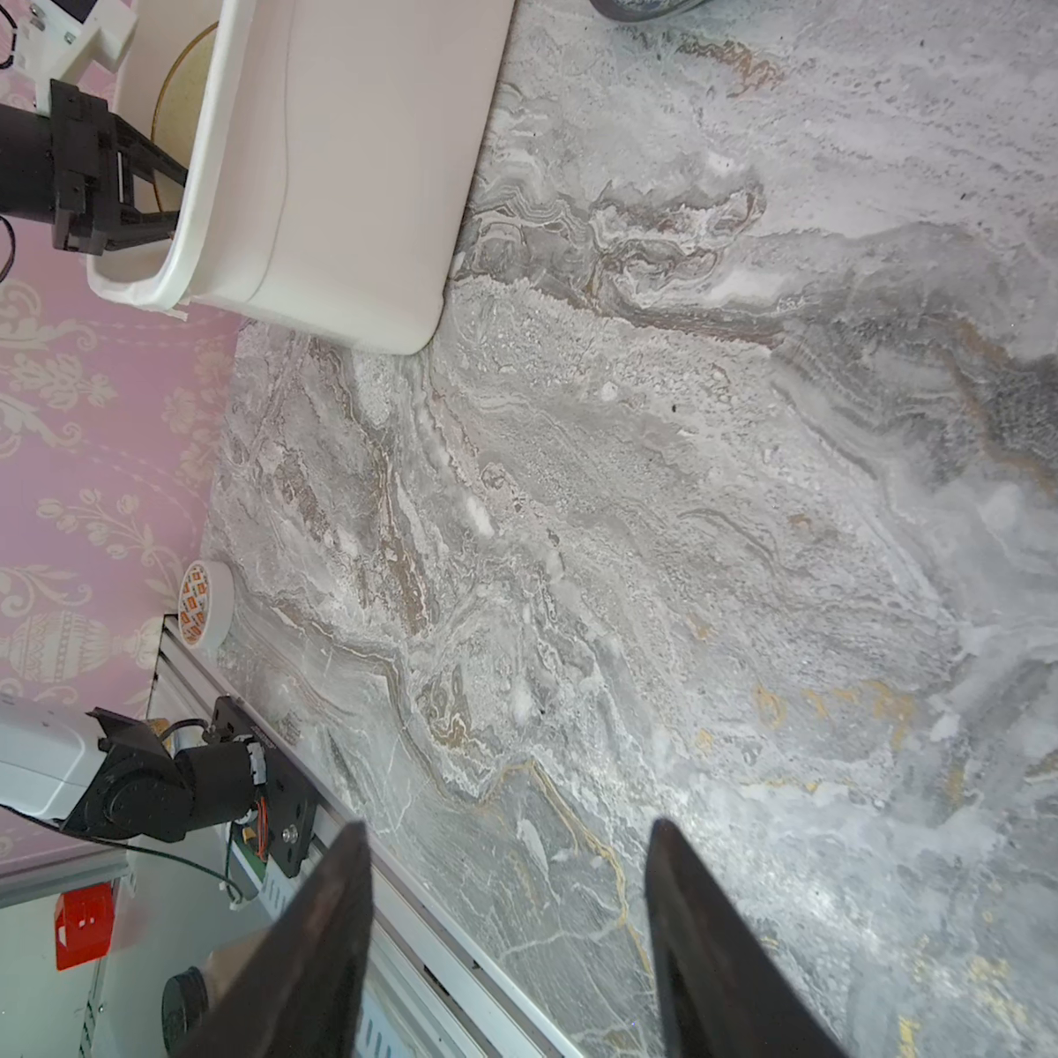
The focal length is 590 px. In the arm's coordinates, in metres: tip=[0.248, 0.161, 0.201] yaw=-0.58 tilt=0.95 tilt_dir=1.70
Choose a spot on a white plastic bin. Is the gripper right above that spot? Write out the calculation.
White plastic bin: at (349, 90)
Going straight down, the gripper lands at: (833, 733)
Gap right in the image ≈ -0.189 m
Gap up in the image ≈ 0.320 m
Image right, in the arm's axes = (cos(yaw), sin(yaw)) = (cos(-0.58), sin(-0.58)) = (0.836, -0.548)
Image up, in the arm's axes = (-sin(yaw), cos(yaw)) = (0.548, 0.836)
Move = gap right × image right + gap up × image up = -0.189 × (0.836, -0.548) + 0.320 × (0.548, 0.836) = (0.017, 0.371) m
Goal = tip + move = (0.248, 0.161) + (0.017, 0.371) = (0.265, 0.532) m
Length of the move = √(0.017² + 0.371²) = 0.371 m
Lined up (within 0.02 m)? 0.371 ≥ 0.02, so no
